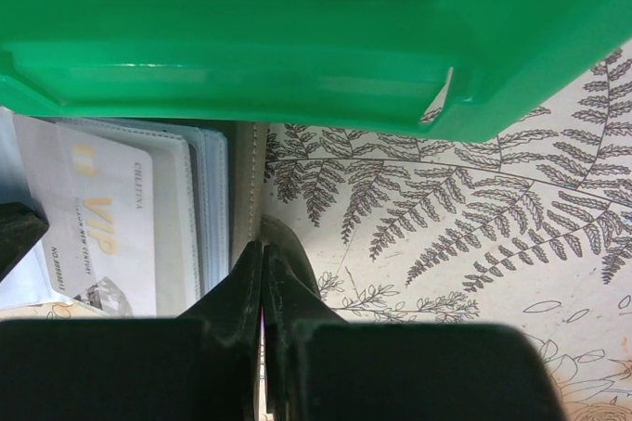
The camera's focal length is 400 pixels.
[request] How far left or right of the fingertips is the white credit card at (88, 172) (centimeters)? Digits only. Positive means left.
[reply] 6.1
[request] Determine the axial distance between the fingertips and the white credit card. Answer in centimeters. Digits only.
[reply] 1.5
